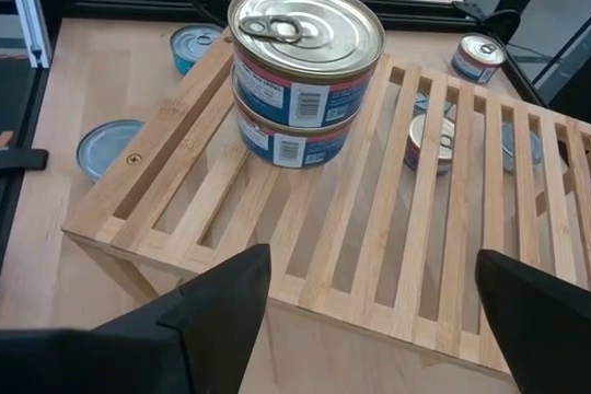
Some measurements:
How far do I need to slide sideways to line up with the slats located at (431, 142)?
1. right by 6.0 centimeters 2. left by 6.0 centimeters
1.
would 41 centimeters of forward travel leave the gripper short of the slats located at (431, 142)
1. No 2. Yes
1.
